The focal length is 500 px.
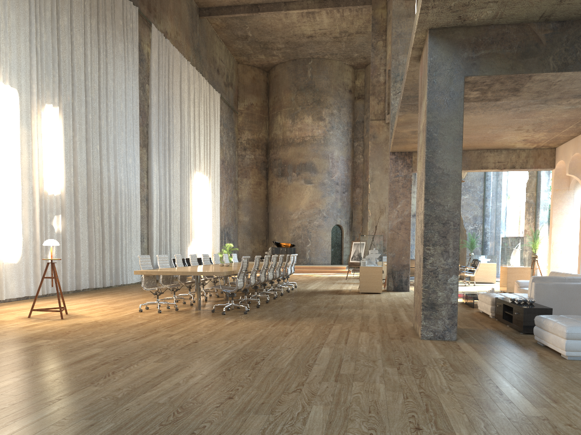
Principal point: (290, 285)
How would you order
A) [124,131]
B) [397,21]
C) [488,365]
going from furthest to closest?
1. [124,131]
2. [397,21]
3. [488,365]

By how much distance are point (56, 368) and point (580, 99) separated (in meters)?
9.44

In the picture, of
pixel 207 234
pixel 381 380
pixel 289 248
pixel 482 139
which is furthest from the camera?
pixel 289 248

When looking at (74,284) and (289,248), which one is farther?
(289,248)

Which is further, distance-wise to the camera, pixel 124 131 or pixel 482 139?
pixel 124 131

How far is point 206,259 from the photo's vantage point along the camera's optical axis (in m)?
12.7

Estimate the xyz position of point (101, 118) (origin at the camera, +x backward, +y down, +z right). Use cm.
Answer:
(-1362, -455, -515)

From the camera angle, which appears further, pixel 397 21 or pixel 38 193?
pixel 397 21

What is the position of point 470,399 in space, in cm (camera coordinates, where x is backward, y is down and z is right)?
(-380, 87, 137)

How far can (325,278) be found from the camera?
20431 mm

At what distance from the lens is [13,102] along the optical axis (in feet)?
33.7

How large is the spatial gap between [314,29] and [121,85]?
1238 centimetres

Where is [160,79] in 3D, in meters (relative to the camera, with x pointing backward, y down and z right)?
(-17.31, -7.16, -4.52)

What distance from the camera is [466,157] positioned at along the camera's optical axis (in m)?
13.4

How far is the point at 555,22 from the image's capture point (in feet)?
19.3

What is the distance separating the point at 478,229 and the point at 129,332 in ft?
53.5

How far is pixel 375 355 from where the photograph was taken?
5349 millimetres

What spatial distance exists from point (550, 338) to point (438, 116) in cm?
295

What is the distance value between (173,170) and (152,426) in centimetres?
1672

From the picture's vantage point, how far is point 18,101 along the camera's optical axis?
10399 mm

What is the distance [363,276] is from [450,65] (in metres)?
7.46

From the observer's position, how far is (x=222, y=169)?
25383 mm

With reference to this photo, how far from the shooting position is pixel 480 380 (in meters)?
4.34
